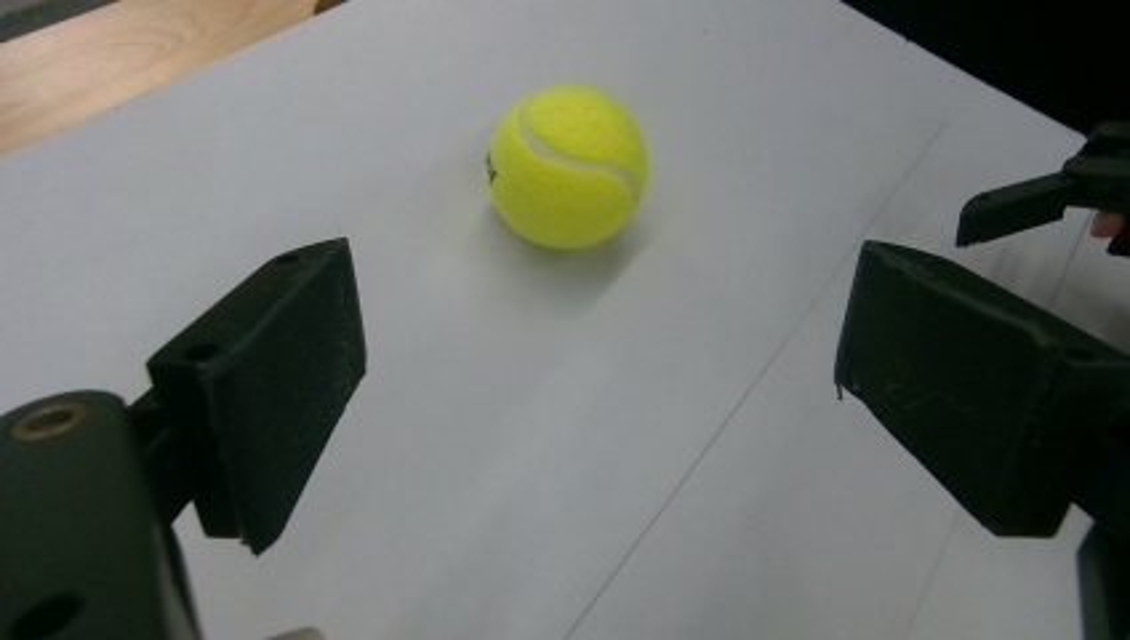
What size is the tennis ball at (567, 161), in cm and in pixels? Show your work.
True span ≈ 6.1 cm
Edge pixels: (567, 86), (567, 246)
Span in pixels = 246 − 86 = 160 px
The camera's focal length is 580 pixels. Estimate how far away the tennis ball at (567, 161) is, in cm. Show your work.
Distance from the camera = focal length × true span / span in pixels = 580 × 6.1 / 160 = 22.1 cm
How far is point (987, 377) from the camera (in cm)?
7.1
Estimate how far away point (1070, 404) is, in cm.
6.3
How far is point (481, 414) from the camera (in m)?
0.22
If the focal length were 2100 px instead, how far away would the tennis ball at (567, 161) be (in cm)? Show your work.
Distance from the camera = focal length × true span / span in pixels = 2100 × 6.1 / 160 = 80.1 cm
